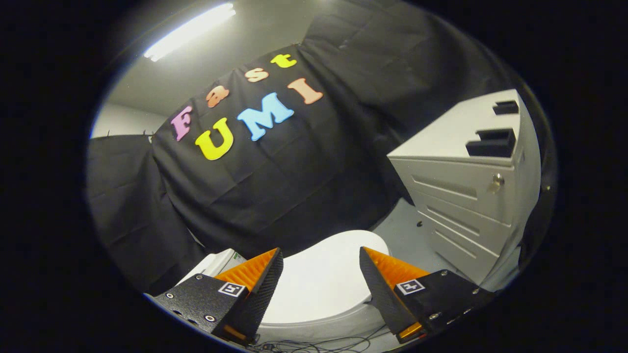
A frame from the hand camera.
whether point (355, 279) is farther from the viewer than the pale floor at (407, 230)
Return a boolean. False
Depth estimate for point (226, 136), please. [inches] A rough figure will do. 39in
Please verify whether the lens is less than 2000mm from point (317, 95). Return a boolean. True
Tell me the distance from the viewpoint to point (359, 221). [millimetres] 1220mm
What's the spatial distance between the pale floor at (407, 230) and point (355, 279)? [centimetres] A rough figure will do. 80cm
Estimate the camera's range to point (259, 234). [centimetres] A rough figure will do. 106cm
